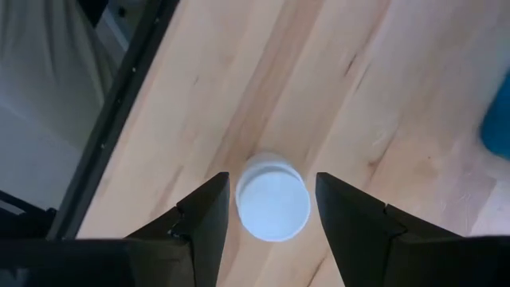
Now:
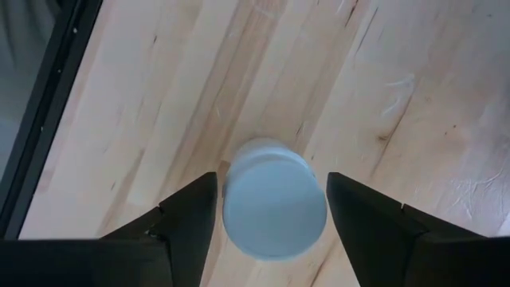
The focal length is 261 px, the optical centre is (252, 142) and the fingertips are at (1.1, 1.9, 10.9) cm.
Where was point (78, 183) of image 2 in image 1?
[128, 191]
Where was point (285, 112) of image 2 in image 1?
[296, 139]
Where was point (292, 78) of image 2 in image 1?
[303, 112]
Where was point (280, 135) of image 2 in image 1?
[291, 156]
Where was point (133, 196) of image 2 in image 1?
[171, 201]
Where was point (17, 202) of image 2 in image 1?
[78, 205]
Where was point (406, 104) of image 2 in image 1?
[390, 139]
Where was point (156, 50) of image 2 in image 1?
[197, 86]
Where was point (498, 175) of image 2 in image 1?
[464, 197]
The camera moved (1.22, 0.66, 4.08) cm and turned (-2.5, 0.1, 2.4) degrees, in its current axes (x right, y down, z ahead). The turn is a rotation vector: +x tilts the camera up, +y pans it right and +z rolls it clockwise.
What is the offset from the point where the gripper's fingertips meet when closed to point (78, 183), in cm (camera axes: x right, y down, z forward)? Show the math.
Match in image 1: (128, 191)
Lens distortion: small
Without the rotation = (128, 191) rotated by (2.5, -0.1, -2.4) degrees = (130, 184)
Parallax in x = 130 − 78 = 52 px
Pixels from centre = 130 − 252 = -122 px
Depth = (focal length × move right − pixels from centre × move ahead) / parallax = (261 × 1.22 − (-122) × 4.08) / 52 = (318.42 − (-497.76)) / 52 = 816.18 / 52 = 15.7 cm
Right of the camera = (x − centre x) × depth / focal length = (78 − 252) × 15.7 / 261 = -10.5 cm
Down from the camera = (y − centre y) × depth / focal length = (183 − 142) × 15.7 / 261 = 2.5 cm
Offset = (right, down, depth) − fingertips = (-10.5, 2.5, 15.7) − (1.1, 1.9, 10.9) = (-11.6, 0.6, 4.8) cm
Would closing now pinch that exact spot? no
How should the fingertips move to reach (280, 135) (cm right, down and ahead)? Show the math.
Match in image 1: (291, 156)
Lens distortion: small
Without the rotation = (291, 156) rotated by (2.5, -0.1, -2.4) degrees = (291, 143)
Parallax in x = 291 − 280 = 11 px
Pixels from centre = 291 − 252 = 39 px
Depth = (focal length × move right − pixels from centre × move ahead) / parallax = (261 × 1.22 − 39 × 4.08) / 11 = (318.42 − 159.12) / 11 = 159.3 / 11 = 14.5 cm
Right of the camera = (x − centre x) × depth / focal length = (280 − 252) × 14.5 / 261 = 1.6 cm
Down from the camera = (y − centre y) × depth / focal length = (135 − 142) × 14.5 / 261 = -0.4 cm
Offset = (right, down, depth) − fingertips = (1.6, -0.4, 14.5) − (1.1, 1.9, 10.9) = (0.5, -2.3, 3.6) cm
Would closing now pinch that exact spot? no
